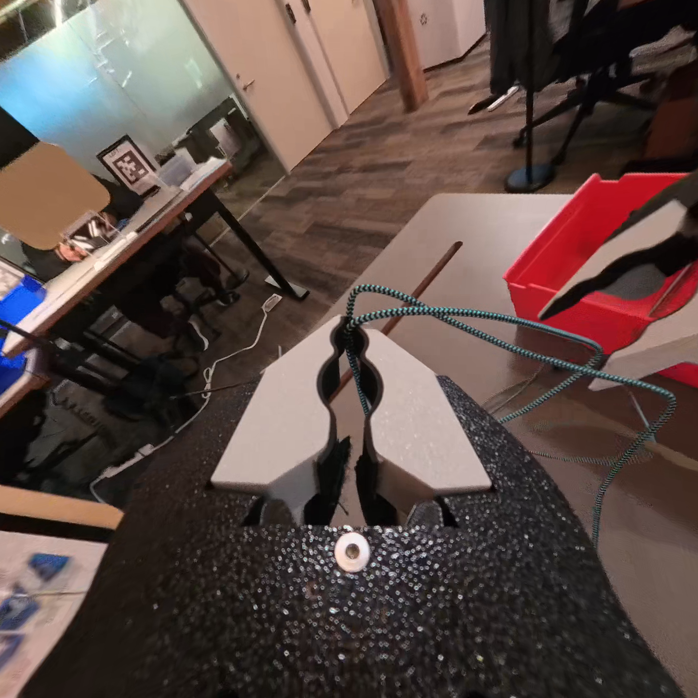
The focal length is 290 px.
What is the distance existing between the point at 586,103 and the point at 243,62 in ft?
10.73

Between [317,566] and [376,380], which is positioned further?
[376,380]

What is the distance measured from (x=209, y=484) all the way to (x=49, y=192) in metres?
1.55

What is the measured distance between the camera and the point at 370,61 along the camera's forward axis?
3.93 m

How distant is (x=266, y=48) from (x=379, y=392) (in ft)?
14.91

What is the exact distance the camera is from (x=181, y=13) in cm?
268.3

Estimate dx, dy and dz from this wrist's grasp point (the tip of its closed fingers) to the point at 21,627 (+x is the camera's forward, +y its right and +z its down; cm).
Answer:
(10.6, -28.9, 26.1)

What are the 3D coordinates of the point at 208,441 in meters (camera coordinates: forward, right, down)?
(0.073, -0.035, 0.023)

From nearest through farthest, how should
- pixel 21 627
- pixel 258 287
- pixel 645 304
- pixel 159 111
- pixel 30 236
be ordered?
pixel 21 627 → pixel 645 304 → pixel 30 236 → pixel 258 287 → pixel 159 111

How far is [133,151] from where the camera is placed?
1892mm

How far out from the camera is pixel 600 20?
124.2 cm

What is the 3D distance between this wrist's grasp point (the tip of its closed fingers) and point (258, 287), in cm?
243.3

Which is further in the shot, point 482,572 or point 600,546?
point 600,546

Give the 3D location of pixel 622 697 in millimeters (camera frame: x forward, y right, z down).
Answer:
(36, 34, 43)

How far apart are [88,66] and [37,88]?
1.416ft

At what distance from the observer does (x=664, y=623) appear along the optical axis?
0.782ft

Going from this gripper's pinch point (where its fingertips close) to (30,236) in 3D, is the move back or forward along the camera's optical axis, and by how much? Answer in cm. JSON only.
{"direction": "forward", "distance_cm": 92.2}

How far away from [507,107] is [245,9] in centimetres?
280.8

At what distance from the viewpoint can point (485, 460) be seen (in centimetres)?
6.9

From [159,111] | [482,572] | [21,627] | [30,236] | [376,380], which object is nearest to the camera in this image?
[482,572]

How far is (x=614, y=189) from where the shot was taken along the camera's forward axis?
0.40 m

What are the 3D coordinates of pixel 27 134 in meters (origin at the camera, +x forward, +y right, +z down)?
(0.946, -1.040, -0.694)

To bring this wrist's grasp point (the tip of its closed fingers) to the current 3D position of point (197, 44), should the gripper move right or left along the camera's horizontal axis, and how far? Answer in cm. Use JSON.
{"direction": "left", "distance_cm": 146.3}

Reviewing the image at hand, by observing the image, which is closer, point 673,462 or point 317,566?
point 317,566

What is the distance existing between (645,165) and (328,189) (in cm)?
234.7

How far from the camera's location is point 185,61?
2813 millimetres

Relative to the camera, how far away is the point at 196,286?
110.02 inches
